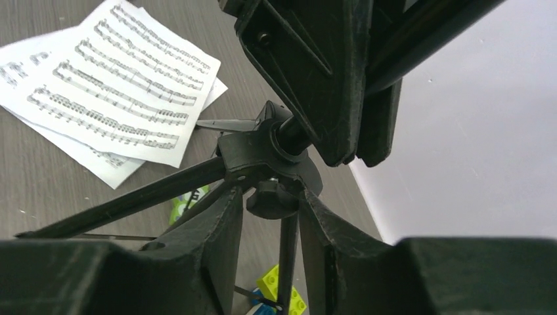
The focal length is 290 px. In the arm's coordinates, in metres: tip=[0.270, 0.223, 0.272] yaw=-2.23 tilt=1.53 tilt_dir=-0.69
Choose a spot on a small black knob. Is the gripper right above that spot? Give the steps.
Small black knob: pixel (272, 200)
Where the gripper would land: (269, 195)
Gap right in the picture ≈ 0.003 m
Gap up in the picture ≈ -0.002 m
Picture right, in the arm's axes = (cos(yaw), sin(yaw)) = (cos(-2.23), sin(-2.23)) = (-0.612, -0.790)
Picture up, in the arm's axes = (-sin(yaw), cos(yaw)) = (0.790, -0.612)
Move = gap right × picture right + gap up × picture up = 0.003 × (-0.612, -0.790) + (-0.002) × (0.790, -0.612) = (-0.003, -0.001) m
Goal = tip + move = (0.270, 0.223) + (-0.003, -0.001) = (0.267, 0.222) m
Distance to move = √((-0.003)² + (-0.001)²) = 0.003 m
Lined up (within 0.02 m)? 0.003 < 0.02, so yes
